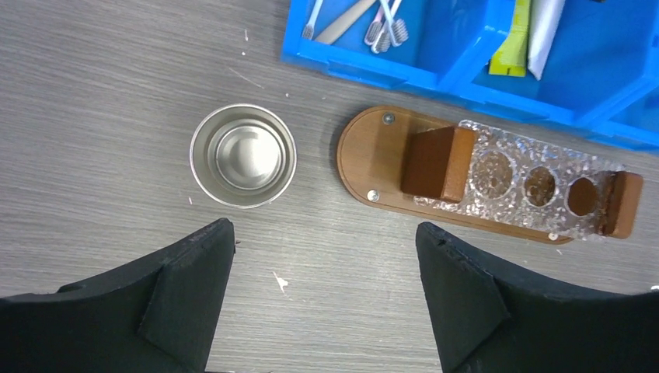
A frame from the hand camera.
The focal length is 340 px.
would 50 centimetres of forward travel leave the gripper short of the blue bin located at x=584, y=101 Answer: No
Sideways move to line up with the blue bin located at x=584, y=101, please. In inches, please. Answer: Right 10.1 inches
